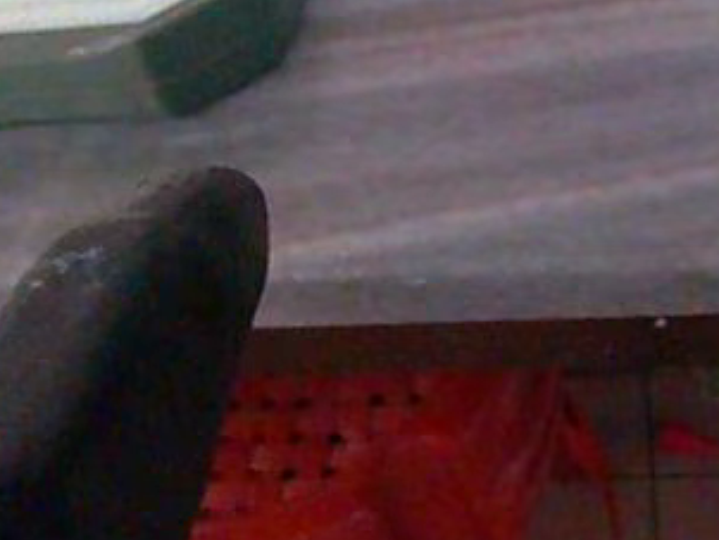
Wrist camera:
camera-to-spot at <655, 434> distance:
885 mm
camera-to-spot at <520, 503> distance:
470 mm
camera-to-spot at <129, 139> distance:
208 mm
camera-to-spot at <544, 165> distance:
177 mm
camera-to-spot at <305, 48> distance:
214 mm
